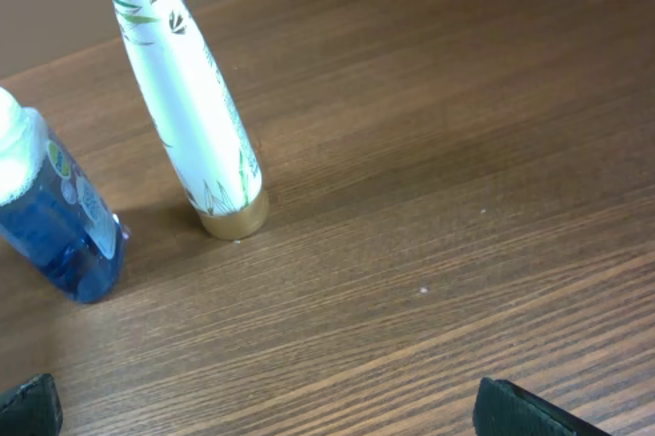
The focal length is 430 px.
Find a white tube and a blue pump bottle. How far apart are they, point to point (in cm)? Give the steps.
White tube: pixel (194, 120), depth ~ 21.4 cm
Blue pump bottle: pixel (31, 187), depth ~ 21.7 cm
Difference in the image plane ~ 8.9 cm
Depth difference = 21.7 - 21.4 = 0.3 cm
Total distance = sqrt(difference in the image plane**2 + depth difference**2) = sqrt(8.9**2 + 0.3**2) = 8.9 cm
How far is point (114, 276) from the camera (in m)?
0.281
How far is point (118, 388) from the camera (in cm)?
23.8
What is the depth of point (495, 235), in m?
0.248
